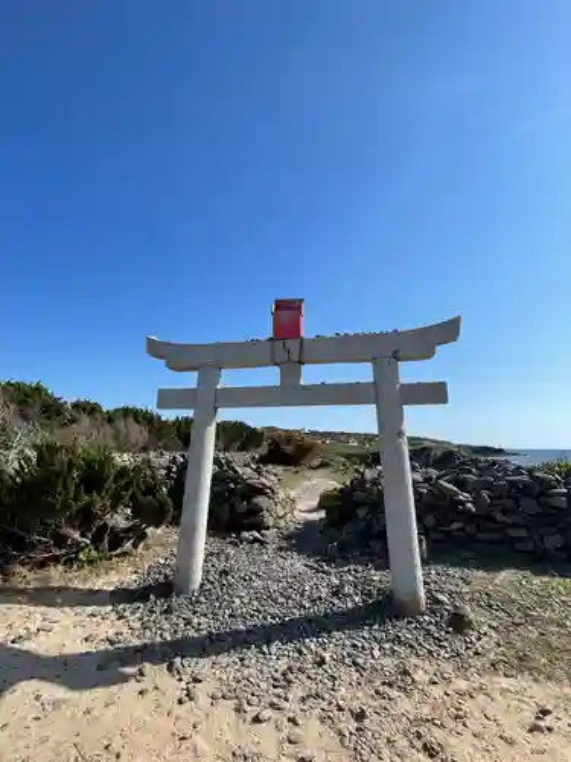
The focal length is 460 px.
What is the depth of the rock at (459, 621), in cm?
386.3
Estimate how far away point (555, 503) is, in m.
5.855
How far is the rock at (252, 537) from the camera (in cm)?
689.8
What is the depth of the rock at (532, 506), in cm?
594.5
